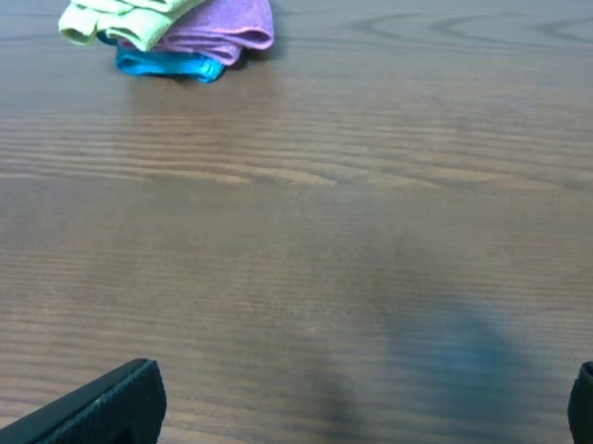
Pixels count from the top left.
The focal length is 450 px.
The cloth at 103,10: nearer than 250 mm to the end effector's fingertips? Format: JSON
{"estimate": false}
